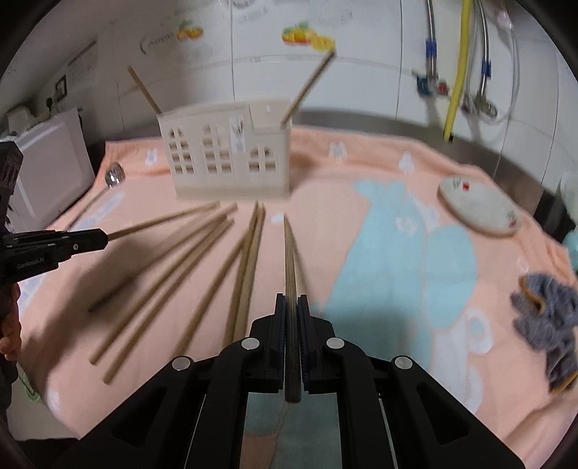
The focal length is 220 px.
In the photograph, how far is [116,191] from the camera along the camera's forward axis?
38.5 centimetres

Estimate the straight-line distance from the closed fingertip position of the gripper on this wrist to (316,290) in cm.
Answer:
7.2

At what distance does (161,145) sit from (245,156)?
287mm

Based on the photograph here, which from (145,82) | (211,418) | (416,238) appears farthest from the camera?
(145,82)

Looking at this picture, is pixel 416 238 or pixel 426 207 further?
pixel 426 207

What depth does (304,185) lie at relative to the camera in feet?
1.16

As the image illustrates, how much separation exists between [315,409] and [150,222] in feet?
1.01

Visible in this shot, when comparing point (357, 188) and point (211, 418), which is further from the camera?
point (357, 188)

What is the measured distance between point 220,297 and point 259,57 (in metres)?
0.42

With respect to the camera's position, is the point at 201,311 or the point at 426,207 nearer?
the point at 201,311

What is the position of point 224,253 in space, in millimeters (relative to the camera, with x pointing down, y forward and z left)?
(8, 234, 69)

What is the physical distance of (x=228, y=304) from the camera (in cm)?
18.5

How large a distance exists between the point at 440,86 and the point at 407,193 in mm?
217

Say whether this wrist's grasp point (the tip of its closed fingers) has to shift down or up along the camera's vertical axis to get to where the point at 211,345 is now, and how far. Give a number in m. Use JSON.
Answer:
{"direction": "down", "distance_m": 0.042}

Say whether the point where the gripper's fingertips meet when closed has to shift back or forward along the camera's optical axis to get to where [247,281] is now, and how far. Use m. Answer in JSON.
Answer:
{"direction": "forward", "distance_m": 0.071}

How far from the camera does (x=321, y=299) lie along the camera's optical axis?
190mm

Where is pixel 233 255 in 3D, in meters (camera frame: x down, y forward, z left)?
(0.010, 0.229, 0.057)

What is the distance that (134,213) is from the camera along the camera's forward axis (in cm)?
30.4

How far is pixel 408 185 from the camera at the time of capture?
36.6cm

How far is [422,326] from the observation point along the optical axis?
16.1cm

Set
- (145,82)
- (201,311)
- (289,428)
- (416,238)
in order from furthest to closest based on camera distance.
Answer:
1. (145,82)
2. (416,238)
3. (201,311)
4. (289,428)

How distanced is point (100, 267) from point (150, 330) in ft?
0.46

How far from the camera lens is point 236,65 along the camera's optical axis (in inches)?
12.62

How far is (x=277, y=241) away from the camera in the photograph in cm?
24.9

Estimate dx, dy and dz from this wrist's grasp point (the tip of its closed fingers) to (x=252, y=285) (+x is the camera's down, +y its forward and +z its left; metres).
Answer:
(0.000, 0.072, 0.034)

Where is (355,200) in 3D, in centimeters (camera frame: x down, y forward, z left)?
(-6.7, 31.8, -10.0)

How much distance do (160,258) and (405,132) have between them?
0.47 m
